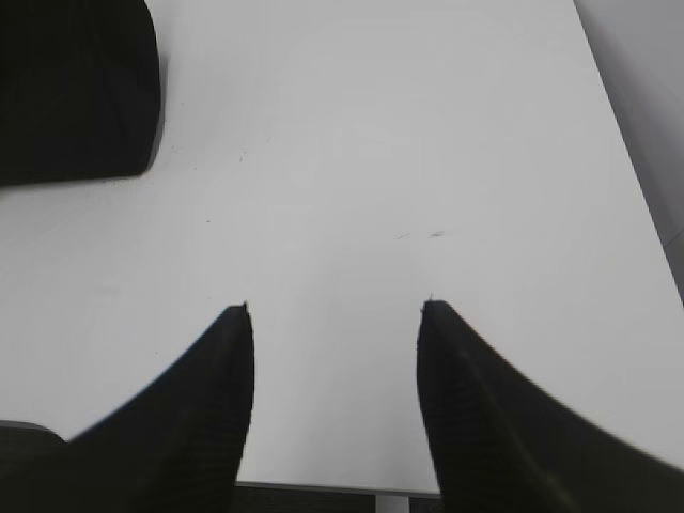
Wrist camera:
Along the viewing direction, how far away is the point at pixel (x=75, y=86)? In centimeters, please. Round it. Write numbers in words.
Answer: thirty-four centimetres
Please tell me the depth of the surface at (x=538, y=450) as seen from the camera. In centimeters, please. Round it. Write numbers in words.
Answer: seven centimetres
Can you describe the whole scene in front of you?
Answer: I'm looking down at a plain, pale surface with a few small dark marks on it. Two dark gripper fingers reach in from the bottom of the view with nothing between them. A black object with a rounded corner sits at the upper left, and there is a grey area beyond the surface's right edge.
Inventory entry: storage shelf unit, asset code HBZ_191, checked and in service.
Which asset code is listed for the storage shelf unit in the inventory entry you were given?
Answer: The asset code listed is HBZ_191.
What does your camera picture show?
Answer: It shows a mostly bare, pale surface with a black object in the upper left corner and two dark gripper fingers at the bottom.
